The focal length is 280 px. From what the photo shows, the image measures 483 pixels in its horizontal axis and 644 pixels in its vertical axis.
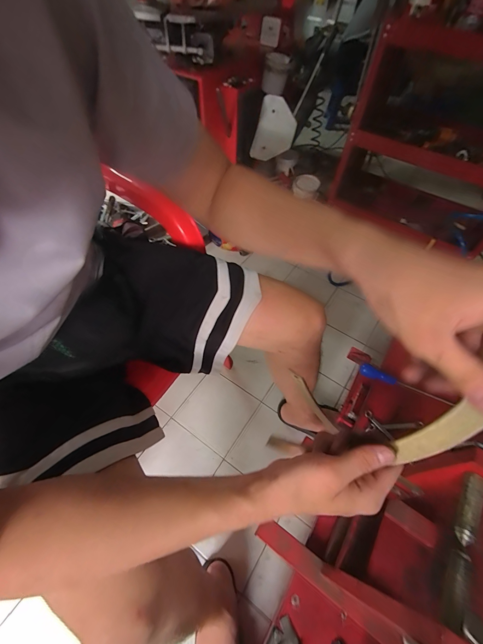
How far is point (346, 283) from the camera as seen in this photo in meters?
1.11

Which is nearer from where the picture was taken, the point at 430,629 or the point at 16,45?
the point at 16,45

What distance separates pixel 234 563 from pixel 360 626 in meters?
0.28

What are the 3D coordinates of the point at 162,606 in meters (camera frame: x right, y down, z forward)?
(-0.081, 0.290, 0.284)

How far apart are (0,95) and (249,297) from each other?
1.067ft

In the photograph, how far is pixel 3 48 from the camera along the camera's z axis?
13.8 cm

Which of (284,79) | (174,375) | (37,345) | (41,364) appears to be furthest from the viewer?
(284,79)

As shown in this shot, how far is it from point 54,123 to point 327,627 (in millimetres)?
762

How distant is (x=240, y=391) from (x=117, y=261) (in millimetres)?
584

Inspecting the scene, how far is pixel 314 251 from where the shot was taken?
0.790 ft

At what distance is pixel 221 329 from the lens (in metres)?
0.45

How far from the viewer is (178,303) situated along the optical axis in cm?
47.6

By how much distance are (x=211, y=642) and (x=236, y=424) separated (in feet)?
1.43

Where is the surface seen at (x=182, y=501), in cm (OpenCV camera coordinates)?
(-5.3, 16.2, 25.2)

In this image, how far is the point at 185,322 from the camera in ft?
1.59

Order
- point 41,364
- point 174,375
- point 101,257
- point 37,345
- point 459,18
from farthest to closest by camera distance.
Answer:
point 459,18, point 174,375, point 101,257, point 41,364, point 37,345

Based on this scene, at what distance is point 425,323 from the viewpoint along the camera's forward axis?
171 mm

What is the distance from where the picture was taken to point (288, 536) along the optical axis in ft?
1.73

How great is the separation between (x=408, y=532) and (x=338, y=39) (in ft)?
7.94

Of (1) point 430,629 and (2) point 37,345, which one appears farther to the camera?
(1) point 430,629

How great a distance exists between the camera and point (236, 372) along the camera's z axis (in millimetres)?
926

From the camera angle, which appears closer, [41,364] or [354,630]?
[41,364]

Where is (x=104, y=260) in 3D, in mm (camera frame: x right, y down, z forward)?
(-224, -101, 455)
